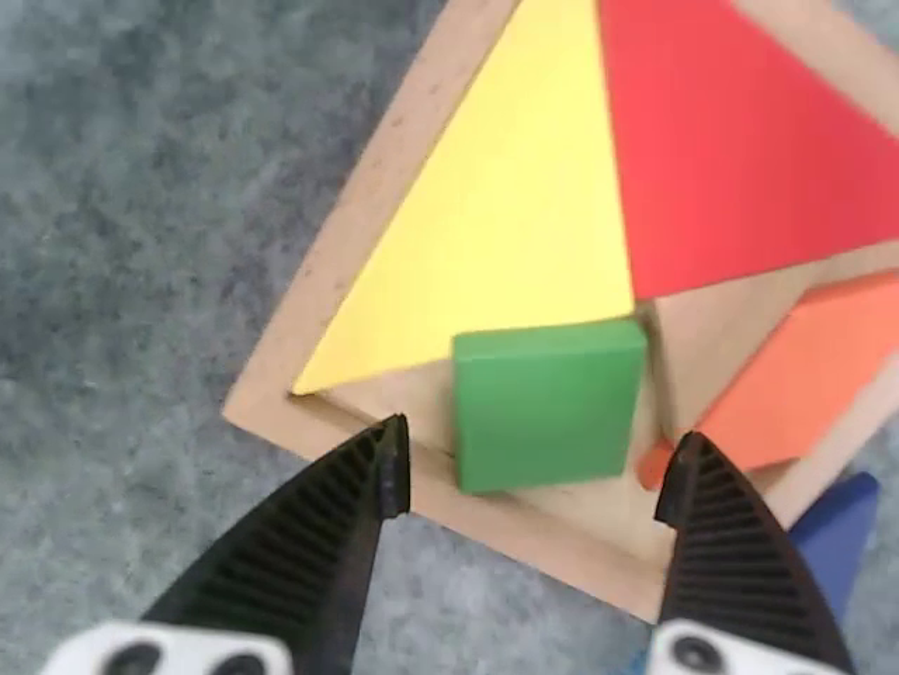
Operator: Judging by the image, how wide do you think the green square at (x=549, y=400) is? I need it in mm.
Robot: Roughly 36 millimetres.
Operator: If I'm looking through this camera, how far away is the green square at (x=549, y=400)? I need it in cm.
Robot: Roughly 12.2 centimetres.
